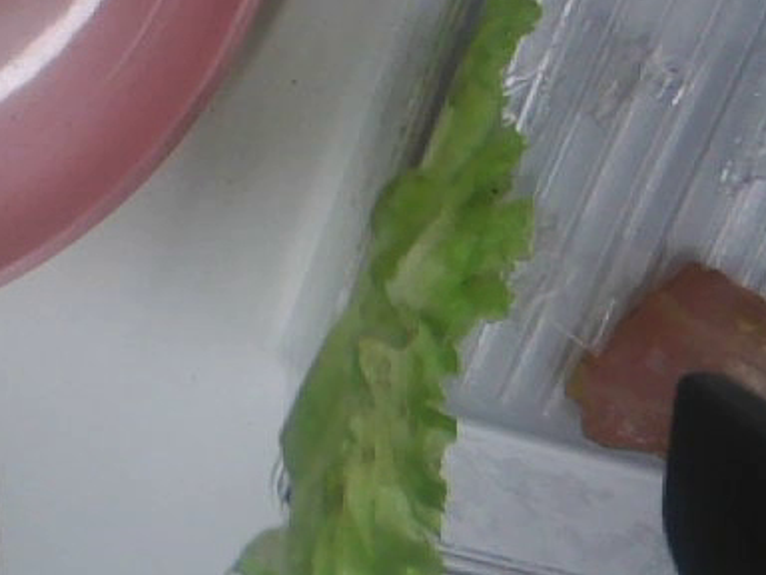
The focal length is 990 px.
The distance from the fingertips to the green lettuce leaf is 10.4 centimeters.
